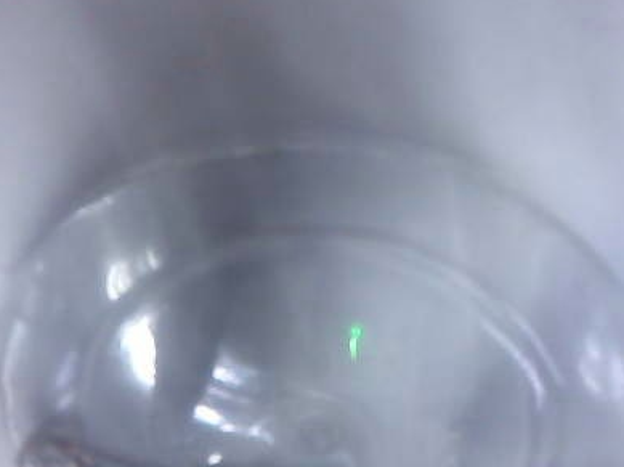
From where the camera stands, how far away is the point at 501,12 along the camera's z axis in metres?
0.118

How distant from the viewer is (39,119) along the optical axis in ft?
0.445

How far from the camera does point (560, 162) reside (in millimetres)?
130

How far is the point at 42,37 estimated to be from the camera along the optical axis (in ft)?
0.421

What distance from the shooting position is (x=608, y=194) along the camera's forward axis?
0.132 m
